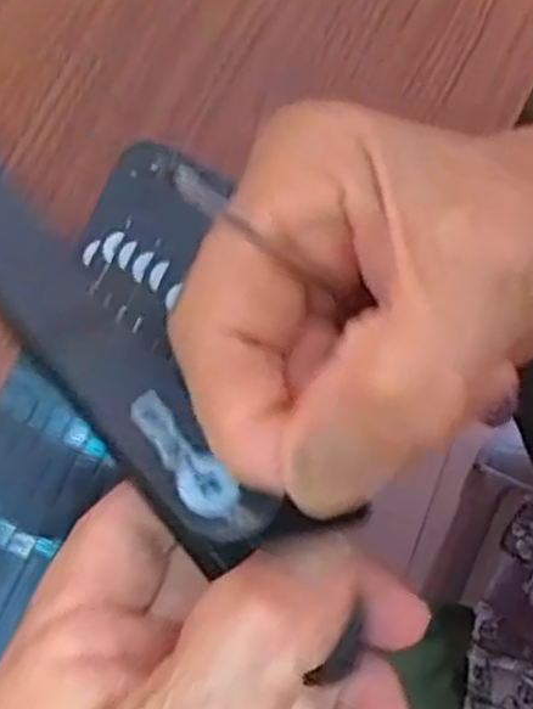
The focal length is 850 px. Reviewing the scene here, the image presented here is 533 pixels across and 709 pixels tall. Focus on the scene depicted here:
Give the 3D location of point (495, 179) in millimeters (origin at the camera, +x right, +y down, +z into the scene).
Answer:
(45, -34, 163)

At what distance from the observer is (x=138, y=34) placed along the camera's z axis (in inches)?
12.96

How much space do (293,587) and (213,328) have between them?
49mm

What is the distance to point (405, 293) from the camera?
0.147 m

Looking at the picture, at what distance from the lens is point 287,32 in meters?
0.334

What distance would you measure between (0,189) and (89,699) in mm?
125

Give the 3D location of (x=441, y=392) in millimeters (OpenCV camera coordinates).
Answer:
(29, 6, 142)

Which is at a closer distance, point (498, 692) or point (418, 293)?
point (418, 293)

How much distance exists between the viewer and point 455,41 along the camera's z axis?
0.328 meters

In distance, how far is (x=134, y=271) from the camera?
300 millimetres

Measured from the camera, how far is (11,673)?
0.157 m

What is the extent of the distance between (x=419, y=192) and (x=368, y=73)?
19.4 cm

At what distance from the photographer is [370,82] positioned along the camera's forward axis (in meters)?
0.332

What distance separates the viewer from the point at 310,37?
33.4 cm

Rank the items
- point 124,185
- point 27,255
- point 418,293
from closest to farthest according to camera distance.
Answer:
point 418,293
point 27,255
point 124,185

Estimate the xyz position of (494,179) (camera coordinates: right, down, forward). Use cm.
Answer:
(4.5, -3.4, 16.3)

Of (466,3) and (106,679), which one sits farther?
(466,3)

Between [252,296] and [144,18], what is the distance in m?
0.218

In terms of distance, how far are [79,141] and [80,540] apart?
7.01 inches

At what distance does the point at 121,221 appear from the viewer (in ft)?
1.006

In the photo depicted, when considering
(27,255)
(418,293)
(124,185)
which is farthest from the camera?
(124,185)

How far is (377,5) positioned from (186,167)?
0.345ft
